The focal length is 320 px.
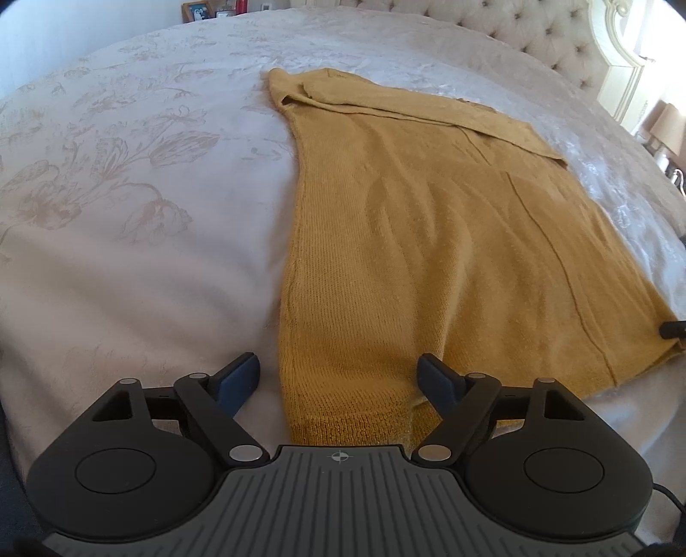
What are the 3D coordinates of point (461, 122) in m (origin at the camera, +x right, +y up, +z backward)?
(0.154, 0.210, -0.347)

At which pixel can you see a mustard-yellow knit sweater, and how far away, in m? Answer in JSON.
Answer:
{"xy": [428, 239], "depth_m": 0.192}

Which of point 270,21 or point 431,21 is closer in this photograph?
point 270,21

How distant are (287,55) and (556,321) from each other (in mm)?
565

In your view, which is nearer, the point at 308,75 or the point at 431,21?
the point at 308,75

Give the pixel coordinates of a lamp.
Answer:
[666, 128]

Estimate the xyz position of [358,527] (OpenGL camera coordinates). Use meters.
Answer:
(0.003, -0.040, -0.042)

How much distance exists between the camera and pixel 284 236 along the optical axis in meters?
0.176

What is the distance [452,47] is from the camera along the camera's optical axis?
802 millimetres

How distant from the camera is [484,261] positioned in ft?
0.624

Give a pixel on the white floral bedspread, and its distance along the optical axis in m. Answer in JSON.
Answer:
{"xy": [128, 193], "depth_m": 0.176}

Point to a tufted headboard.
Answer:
(535, 38)

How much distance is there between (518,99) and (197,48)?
2.426ft

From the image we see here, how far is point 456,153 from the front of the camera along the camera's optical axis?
0.280 metres

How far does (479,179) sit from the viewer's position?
25.0 cm

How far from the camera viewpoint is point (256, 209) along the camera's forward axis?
18.5cm

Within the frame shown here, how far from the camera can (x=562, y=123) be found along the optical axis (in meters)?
0.567

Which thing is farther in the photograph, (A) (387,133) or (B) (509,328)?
(A) (387,133)

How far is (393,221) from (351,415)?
123 millimetres

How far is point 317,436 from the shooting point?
0.380 ft

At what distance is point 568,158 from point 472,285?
44.3 cm
